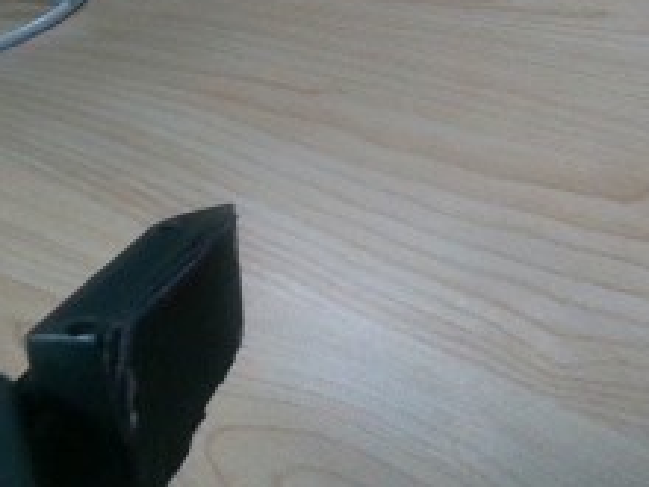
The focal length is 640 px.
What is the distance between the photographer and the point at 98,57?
0.31 meters

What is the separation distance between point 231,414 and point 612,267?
0.11m

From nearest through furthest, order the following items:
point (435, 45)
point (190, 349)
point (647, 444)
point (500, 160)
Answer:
point (190, 349)
point (647, 444)
point (500, 160)
point (435, 45)

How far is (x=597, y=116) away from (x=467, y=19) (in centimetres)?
8.8

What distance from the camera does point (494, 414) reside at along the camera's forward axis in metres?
0.15

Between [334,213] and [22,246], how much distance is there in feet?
0.34

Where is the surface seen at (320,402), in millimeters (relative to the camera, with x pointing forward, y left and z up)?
(164, 0, -40)

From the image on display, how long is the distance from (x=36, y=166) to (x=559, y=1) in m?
0.23

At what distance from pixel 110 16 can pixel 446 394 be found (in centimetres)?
26.9

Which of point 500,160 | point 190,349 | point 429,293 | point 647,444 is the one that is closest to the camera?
point 190,349

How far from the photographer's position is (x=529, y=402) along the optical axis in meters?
0.15

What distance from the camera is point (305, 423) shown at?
161mm

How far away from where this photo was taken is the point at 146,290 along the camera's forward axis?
0.08m

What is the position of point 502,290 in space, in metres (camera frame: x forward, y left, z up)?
(0.174, -0.050, -0.013)

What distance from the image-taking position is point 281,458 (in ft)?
0.51

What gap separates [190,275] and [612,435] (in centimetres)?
10.8

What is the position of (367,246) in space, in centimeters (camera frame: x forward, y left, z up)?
(19.5, -1.4, -0.1)

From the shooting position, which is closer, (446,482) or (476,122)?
(446,482)

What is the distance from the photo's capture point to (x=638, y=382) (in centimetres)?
14.8

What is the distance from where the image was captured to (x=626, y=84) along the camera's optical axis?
0.735 feet

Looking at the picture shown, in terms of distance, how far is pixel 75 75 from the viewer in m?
0.30

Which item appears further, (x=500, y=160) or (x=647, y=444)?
(x=500, y=160)

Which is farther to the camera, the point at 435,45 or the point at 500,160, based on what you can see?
the point at 435,45
